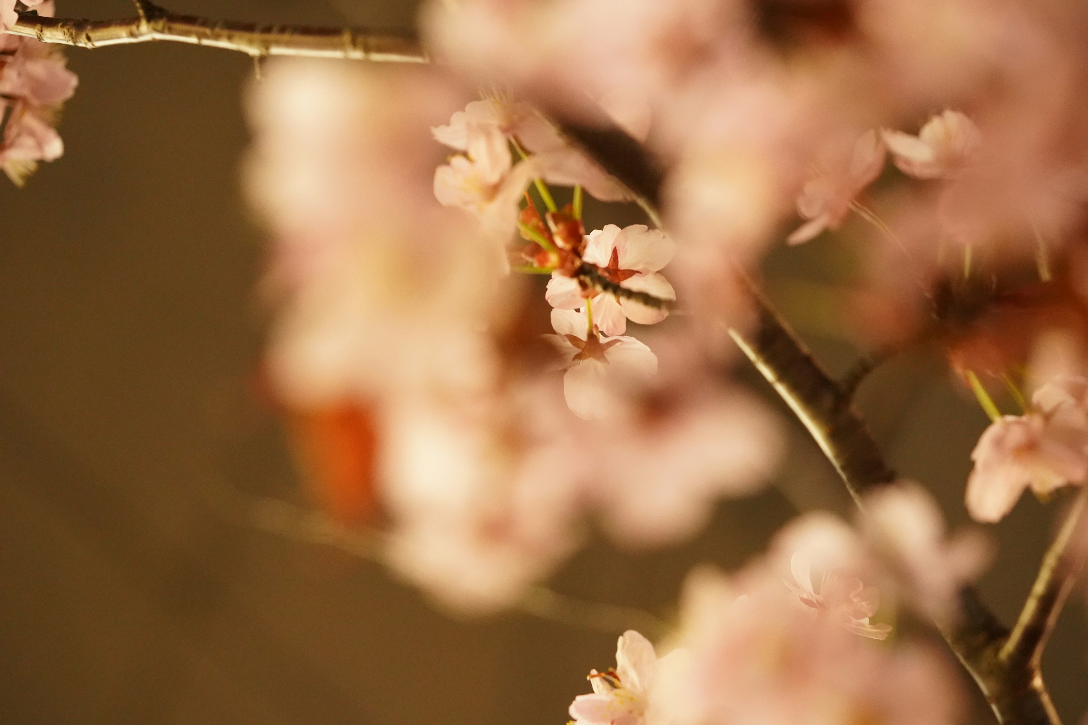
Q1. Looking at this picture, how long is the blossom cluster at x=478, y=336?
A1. Around 127 mm

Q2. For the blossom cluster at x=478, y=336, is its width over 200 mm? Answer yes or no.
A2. No

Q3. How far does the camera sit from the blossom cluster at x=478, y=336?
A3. Around 170 mm

